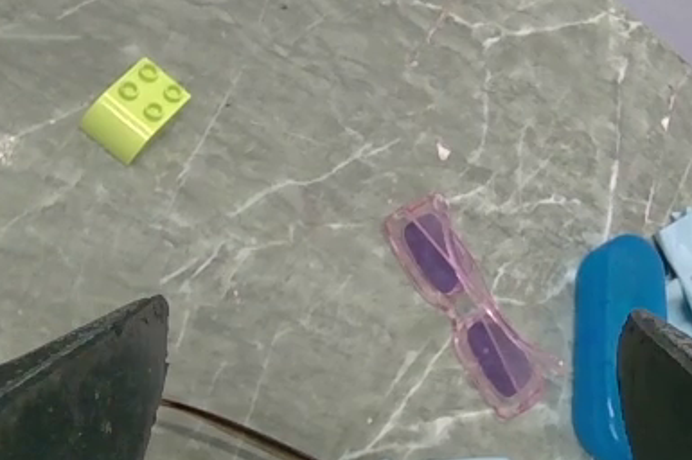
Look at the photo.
To grasp the lime brick at (139, 112), what opening width is needed, in centimeters? No need to be exact. Return JSON. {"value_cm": 3}
